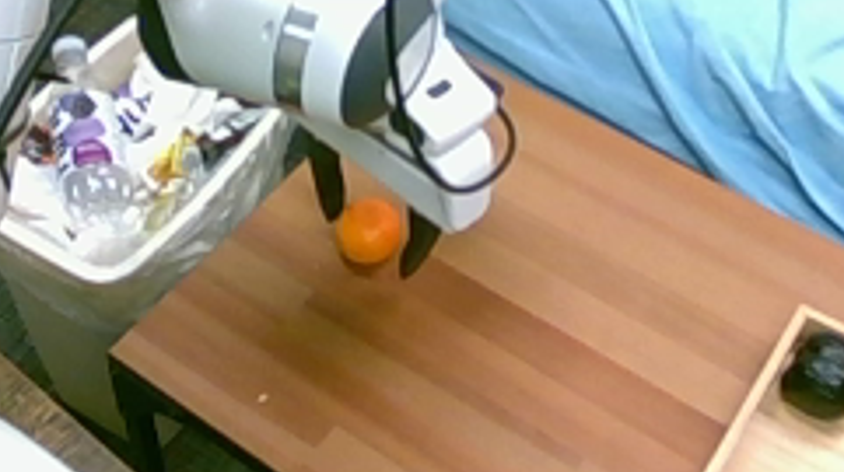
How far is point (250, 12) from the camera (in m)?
0.86
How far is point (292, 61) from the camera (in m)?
0.85
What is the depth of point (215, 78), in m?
0.88
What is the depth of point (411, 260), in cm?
107.6
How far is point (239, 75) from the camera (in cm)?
87.1
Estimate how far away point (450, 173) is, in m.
0.96
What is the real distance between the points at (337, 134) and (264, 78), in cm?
20.4
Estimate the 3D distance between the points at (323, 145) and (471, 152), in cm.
16.2
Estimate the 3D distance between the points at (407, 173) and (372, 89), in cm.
17.7
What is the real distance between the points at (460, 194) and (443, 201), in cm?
1.9
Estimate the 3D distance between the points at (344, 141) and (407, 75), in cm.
20.1
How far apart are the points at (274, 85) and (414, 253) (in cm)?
25.9
